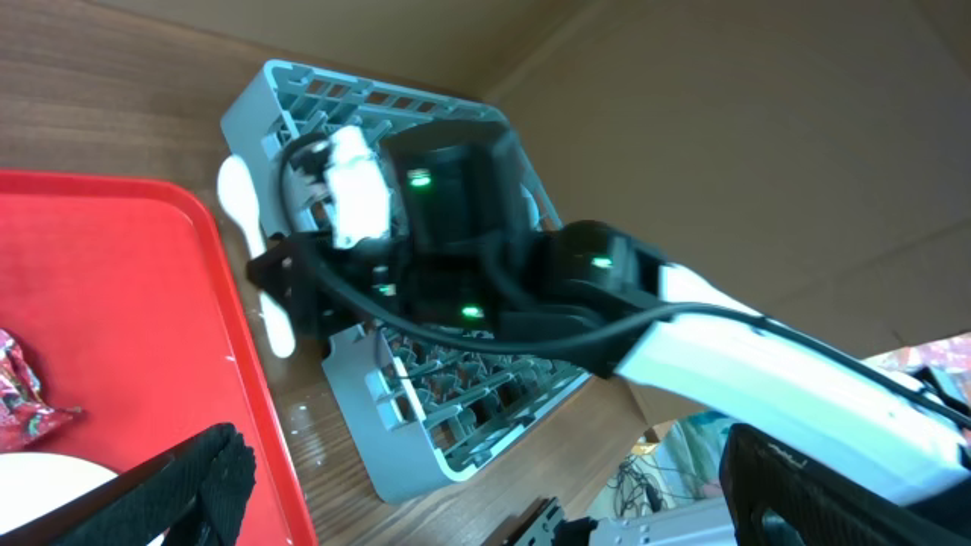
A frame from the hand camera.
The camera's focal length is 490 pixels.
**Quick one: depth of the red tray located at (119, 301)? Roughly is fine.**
41 centimeters

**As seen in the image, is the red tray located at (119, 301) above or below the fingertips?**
above

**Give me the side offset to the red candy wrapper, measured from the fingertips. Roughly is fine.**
left by 30 centimeters

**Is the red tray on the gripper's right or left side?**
left

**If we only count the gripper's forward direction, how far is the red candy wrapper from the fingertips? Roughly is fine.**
18 centimeters

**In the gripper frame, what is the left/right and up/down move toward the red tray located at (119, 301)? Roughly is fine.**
left by 31 centimeters, down by 13 centimeters

